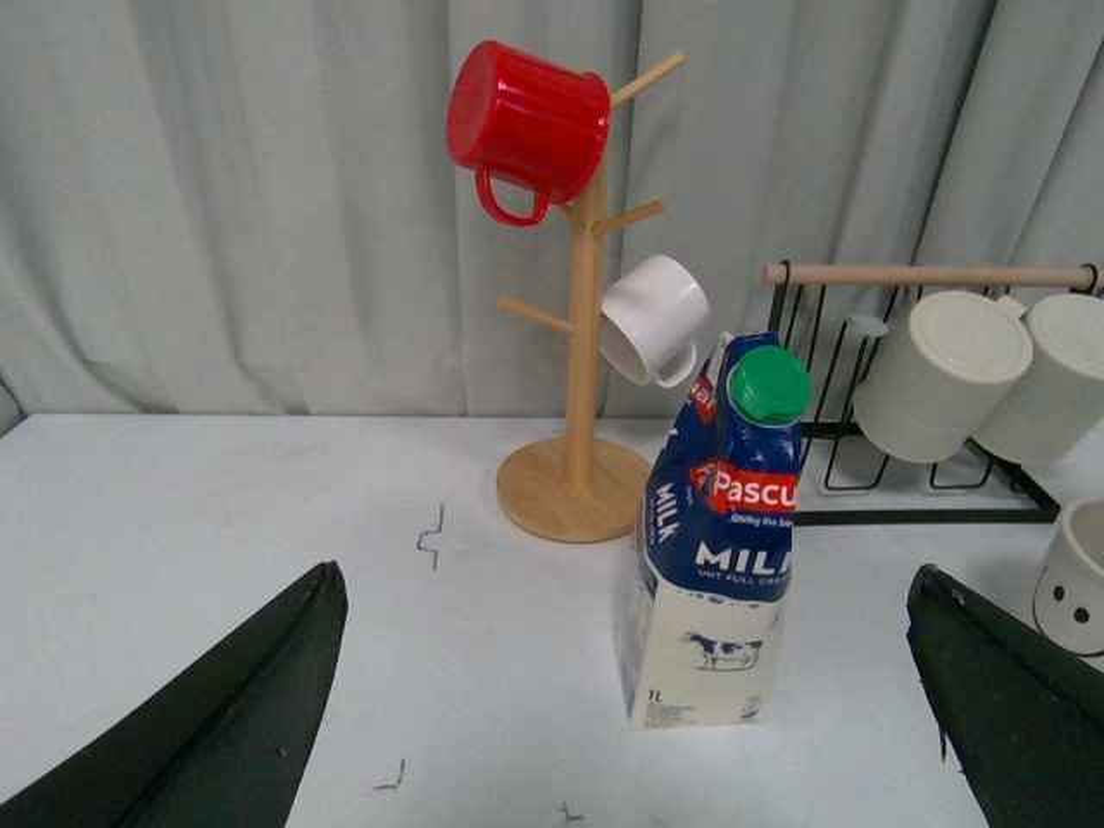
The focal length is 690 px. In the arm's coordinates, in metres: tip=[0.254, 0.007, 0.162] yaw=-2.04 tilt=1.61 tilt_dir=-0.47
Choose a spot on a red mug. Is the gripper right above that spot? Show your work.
Red mug: pixel (526, 116)
Spot straight below the gripper: below the image
Error right in the image ≈ -0.021 m
Error up in the image ≈ 0.307 m
Image right, in the arm's axes = (cos(yaw), sin(yaw)) = (cos(-2.04), sin(-2.04)) = (-0.452, -0.892)
Image up, in the arm's axes = (-sin(yaw), cos(yaw)) = (0.892, -0.452)
Move = error right × image right + error up × image up = -0.021 × (-0.452, -0.892) + 0.307 × (0.892, -0.452) = (0.283, -0.120) m
Target = tip + move = (0.254, 0.007) + (0.283, -0.120) = (0.537, -0.113) m
Length of the move = √(0.283² + (-0.120)²) = 0.307 m
Lined up (within 0.02 m)? 0.307 ≥ 0.02, so no
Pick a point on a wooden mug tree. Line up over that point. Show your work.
Wooden mug tree: pixel (573, 487)
Spot straight below the gripper: below the image
Error right in the image ≈ 0.019 m
Error up in the image ≈ 0.361 m
Image right, in the arm's axes = (cos(yaw), sin(yaw)) = (cos(-2.04), sin(-2.04)) = (-0.452, -0.892)
Image up, in the arm's axes = (-sin(yaw), cos(yaw)) = (0.892, -0.452)
Move = error right × image right + error up × image up = 0.019 × (-0.452, -0.892) + 0.361 × (0.892, -0.452) = (0.313, -0.180) m
Target = tip + move = (0.254, 0.007) + (0.313, -0.180) = (0.567, -0.173) m
Length of the move = √(0.313² + (-0.180)²) = 0.361 m
Lined up before moving (within 0.02 m)? 0.361 ≥ 0.02, so no
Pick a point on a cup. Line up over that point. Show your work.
Cup: pixel (652, 309)
Spot straight below the gripper: below the image
Error right in the image ≈ 0.065 m
Error up in the image ≈ 0.366 m
Image right, in the arm's axes = (cos(yaw), sin(yaw)) = (cos(-2.04), sin(-2.04)) = (-0.452, -0.892)
Image up, in the arm's axes = (-sin(yaw), cos(yaw)) = (0.892, -0.452)
Move = error right × image right + error up × image up = 0.065 × (-0.452, -0.892) + 0.366 × (0.892, -0.452) = (0.297, -0.223) m
Target = tip + move = (0.254, 0.007) + (0.297, -0.223) = (0.551, -0.216) m
Length of the move = √(0.297² + (-0.223)²) = 0.371 m
Lined up before moving (within 0.02 m)? 0.371 ≥ 0.02, so no
